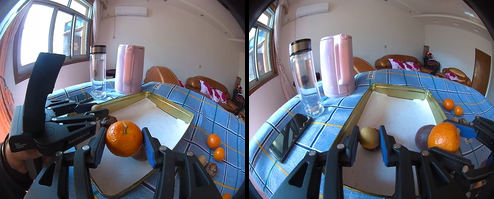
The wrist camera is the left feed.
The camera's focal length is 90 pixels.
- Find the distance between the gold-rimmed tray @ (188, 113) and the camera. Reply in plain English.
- The depth is 22.9 cm.
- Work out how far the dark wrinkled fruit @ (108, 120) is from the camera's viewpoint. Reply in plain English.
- 21.2 cm.
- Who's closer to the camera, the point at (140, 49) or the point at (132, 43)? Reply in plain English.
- That would be the point at (140, 49).
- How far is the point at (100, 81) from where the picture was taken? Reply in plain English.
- It's about 35.0 cm away.
